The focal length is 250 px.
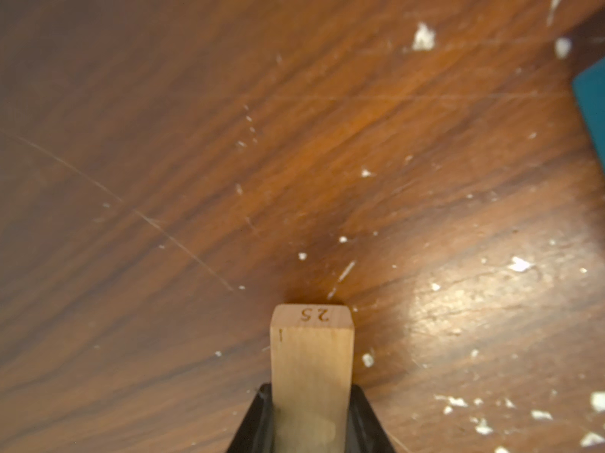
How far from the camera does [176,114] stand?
0.080 meters

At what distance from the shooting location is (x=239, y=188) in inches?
3.24

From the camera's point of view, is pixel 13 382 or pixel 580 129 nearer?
pixel 580 129

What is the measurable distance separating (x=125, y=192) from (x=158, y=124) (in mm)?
25

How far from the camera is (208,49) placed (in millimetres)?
75

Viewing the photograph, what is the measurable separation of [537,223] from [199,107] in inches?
4.08

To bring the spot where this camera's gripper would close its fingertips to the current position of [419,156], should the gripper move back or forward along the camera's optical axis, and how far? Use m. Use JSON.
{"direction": "back", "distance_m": 0.019}

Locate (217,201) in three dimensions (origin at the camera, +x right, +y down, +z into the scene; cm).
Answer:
(-2.8, -0.7, 8.4)

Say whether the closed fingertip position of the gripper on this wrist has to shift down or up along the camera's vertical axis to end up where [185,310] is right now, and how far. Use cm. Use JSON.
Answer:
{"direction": "up", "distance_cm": 2.6}

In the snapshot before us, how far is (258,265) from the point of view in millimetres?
87

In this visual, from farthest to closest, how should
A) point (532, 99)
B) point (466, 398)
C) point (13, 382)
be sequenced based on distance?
point (13, 382)
point (466, 398)
point (532, 99)

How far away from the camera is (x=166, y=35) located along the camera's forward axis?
76 millimetres

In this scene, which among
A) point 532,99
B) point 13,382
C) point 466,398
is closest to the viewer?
point 532,99

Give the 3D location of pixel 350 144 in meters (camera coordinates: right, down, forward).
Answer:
(0.014, -0.022, 0.075)

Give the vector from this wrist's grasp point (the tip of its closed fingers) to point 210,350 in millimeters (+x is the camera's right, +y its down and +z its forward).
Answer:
(-37, -11, 5)

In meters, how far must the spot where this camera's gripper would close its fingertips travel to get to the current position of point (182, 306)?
0.054

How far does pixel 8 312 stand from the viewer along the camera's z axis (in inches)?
4.21

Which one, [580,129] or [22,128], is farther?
[22,128]

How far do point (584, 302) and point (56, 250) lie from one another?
0.590 feet

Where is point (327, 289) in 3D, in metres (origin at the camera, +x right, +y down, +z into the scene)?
(0.008, 0.020, 0.085)

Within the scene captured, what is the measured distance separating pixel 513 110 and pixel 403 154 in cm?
2.9

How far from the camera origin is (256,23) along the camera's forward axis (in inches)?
2.83

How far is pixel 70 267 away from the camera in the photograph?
9.8cm

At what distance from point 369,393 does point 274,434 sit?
0.122 feet

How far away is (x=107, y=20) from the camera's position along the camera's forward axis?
77mm
